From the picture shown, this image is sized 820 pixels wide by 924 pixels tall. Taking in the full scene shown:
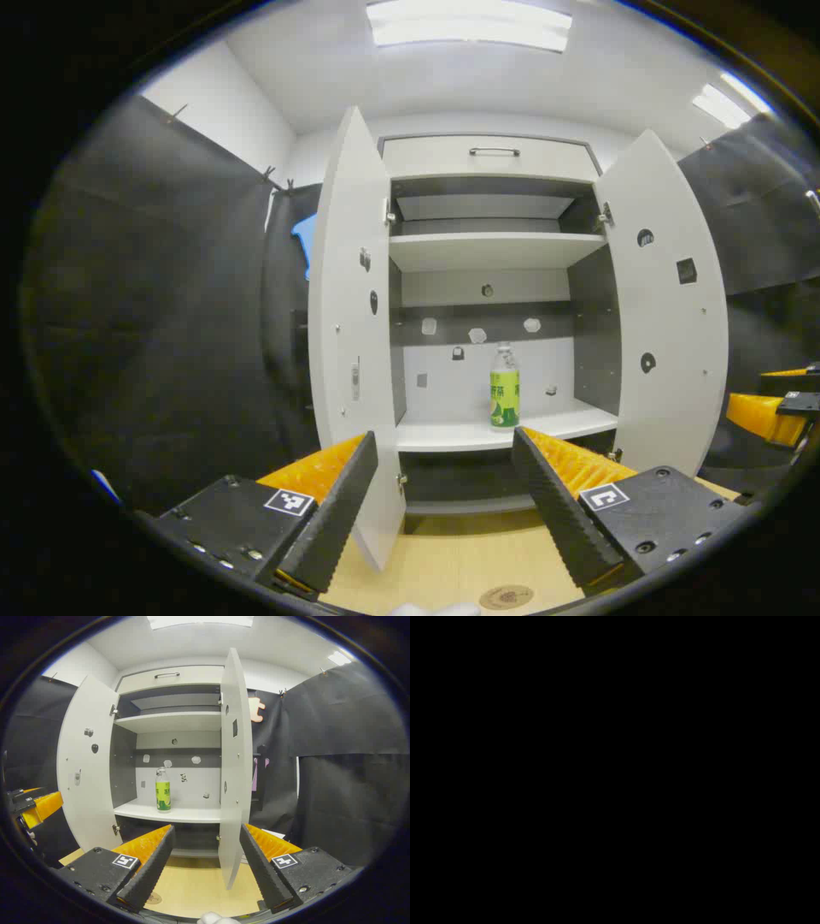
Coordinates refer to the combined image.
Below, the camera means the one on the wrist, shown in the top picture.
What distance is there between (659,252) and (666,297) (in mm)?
86

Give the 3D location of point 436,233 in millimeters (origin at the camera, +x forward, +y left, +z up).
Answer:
(743, -70, 240)

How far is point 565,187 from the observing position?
19.35 inches

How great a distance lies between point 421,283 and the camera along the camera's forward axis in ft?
2.441

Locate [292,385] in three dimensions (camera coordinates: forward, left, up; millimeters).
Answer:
(1005, 493, -351)

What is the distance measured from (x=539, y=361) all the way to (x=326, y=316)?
2.087ft

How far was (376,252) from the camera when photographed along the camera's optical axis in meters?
0.415

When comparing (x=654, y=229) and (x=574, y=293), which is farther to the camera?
(x=574, y=293)

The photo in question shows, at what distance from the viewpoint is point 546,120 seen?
1328 millimetres

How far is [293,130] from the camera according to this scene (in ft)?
4.513

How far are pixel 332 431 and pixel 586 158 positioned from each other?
30.31 inches

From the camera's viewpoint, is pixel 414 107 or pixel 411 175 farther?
pixel 414 107

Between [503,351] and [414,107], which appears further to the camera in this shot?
[414,107]

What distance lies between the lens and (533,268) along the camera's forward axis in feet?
2.327

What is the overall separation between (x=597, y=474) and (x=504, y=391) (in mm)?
442

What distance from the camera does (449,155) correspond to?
0.499 m

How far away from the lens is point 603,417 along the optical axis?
1.431 ft
